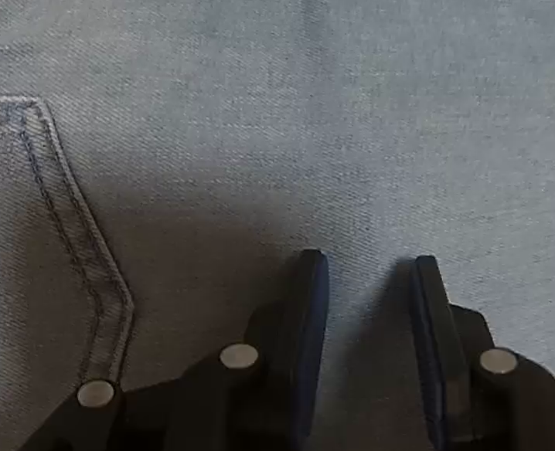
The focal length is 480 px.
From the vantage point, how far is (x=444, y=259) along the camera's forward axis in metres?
0.117

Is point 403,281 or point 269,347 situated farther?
point 403,281

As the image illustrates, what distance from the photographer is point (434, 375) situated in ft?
0.252

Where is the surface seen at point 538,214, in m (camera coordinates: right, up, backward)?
(0.074, 0.002, -0.122)

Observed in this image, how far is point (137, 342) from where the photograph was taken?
105 mm

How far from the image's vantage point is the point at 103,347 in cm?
10.3

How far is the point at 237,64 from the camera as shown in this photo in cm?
11.6

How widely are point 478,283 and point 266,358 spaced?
0.065 m

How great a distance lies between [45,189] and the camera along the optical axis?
105mm

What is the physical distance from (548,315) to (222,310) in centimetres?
8.8

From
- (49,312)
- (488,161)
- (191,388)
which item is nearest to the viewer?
(191,388)

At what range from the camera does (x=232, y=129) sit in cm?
11.5

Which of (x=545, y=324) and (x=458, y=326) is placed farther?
(x=545, y=324)

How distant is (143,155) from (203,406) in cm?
6.3

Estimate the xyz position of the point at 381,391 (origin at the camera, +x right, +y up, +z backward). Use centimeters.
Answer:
(2.3, -4.1, -10.9)

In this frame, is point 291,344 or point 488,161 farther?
point 488,161

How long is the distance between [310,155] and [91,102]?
5.7cm

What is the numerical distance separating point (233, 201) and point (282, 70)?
36 mm

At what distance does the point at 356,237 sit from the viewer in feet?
0.377

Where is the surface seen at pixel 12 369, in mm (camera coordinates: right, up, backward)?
(-65, -36, -99)

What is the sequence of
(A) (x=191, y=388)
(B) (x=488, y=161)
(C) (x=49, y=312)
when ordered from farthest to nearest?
(B) (x=488, y=161) > (C) (x=49, y=312) > (A) (x=191, y=388)

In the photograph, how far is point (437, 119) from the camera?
123 millimetres

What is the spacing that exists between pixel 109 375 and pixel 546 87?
0.490 feet
